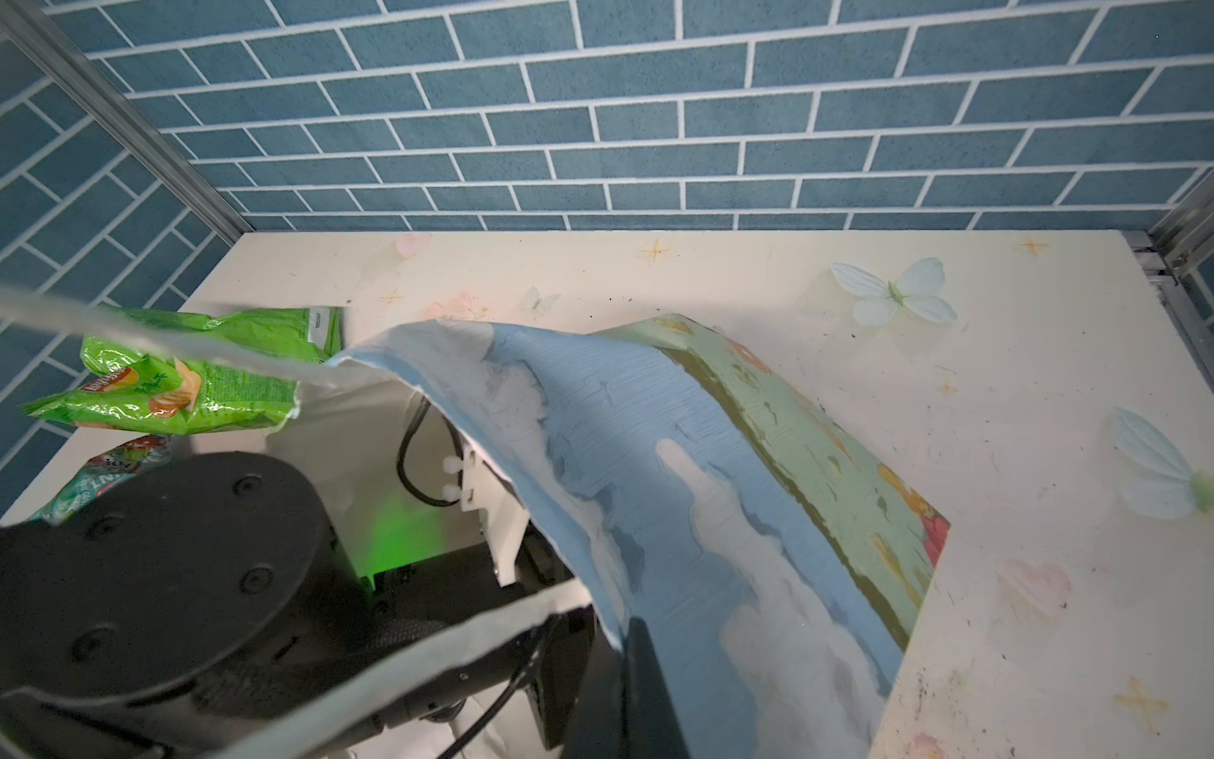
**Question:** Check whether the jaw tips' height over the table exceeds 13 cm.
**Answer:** Yes.

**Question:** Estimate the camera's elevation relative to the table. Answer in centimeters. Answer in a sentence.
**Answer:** It's 34.2 cm up.

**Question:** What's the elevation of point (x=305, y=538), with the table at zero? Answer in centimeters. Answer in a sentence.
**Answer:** Its height is 25.4 cm.

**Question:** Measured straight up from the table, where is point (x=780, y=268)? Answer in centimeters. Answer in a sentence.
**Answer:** Its height is 0.0 cm.

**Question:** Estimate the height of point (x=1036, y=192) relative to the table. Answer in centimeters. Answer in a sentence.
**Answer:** Its height is 2.4 cm.

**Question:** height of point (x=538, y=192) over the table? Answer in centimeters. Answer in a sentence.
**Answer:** It's 3.5 cm up.

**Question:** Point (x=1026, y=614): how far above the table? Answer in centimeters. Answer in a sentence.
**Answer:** It's 0.0 cm up.

